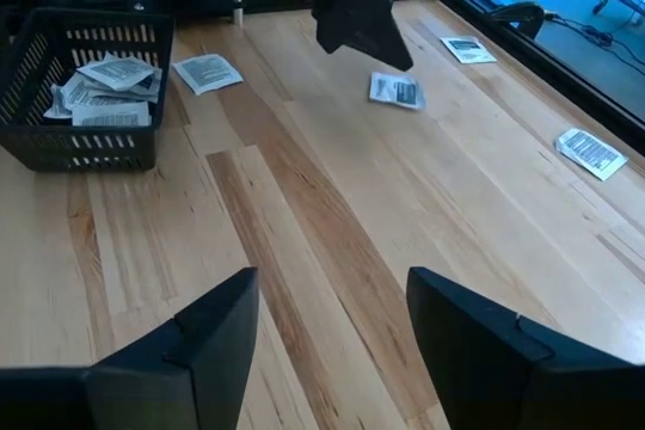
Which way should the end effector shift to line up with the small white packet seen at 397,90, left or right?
right
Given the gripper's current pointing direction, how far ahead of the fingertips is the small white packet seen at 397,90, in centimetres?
Something like 32.7 centimetres.
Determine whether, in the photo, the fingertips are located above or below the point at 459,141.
In the photo, the fingertips are below the point at 459,141.
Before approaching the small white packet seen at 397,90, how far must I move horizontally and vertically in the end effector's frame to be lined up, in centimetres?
Move the gripper 8.6 centimetres to the right and 3.6 centimetres up.
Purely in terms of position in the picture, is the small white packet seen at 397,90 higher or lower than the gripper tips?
The small white packet seen at 397,90 is higher in the picture.
